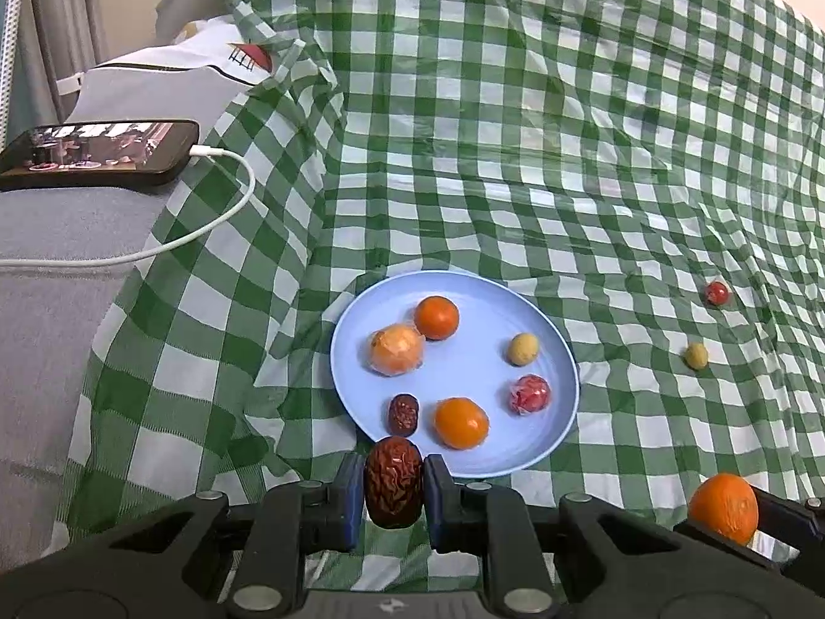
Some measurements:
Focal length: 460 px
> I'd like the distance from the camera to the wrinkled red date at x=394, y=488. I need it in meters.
0.130m
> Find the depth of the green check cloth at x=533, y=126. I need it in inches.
22.7in
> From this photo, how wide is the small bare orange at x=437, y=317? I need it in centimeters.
3.9cm
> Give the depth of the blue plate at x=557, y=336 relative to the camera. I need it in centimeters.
38.5cm
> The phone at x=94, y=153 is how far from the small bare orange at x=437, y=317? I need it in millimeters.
295mm
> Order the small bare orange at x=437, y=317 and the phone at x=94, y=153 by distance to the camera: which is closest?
The phone
